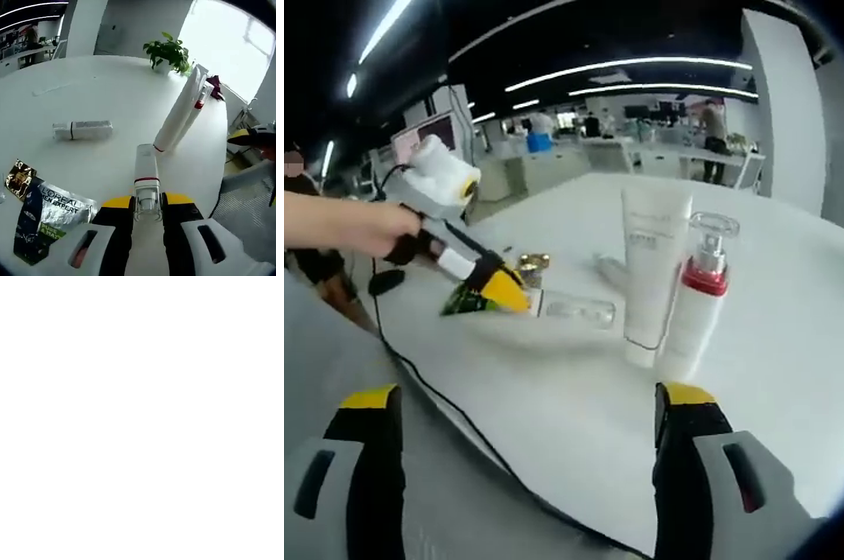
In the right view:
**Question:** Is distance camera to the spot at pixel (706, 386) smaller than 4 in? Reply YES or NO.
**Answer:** NO

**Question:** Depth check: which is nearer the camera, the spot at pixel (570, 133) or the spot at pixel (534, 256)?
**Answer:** The spot at pixel (534, 256) is nearer the lens.

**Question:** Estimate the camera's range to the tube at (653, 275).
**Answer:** About 7.6 in from the camera.

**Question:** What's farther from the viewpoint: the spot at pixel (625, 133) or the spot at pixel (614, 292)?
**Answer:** The farther one is the spot at pixel (625, 133).

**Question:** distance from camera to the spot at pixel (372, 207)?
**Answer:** Somewhere near 7.3 in.

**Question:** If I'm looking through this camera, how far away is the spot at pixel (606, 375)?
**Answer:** That's 9.8 in.

